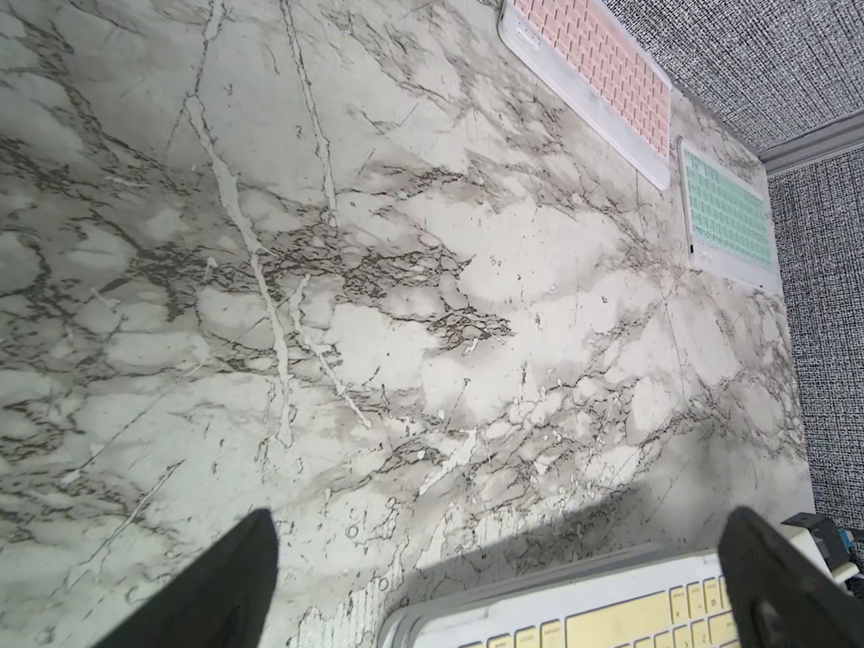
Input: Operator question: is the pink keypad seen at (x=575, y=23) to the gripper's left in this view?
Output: No.
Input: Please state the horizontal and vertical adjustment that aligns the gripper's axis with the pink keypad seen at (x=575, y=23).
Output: Shift 3.1 in right and 3.7 in up.
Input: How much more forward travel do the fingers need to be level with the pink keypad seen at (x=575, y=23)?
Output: About 16.6 in, forward only.
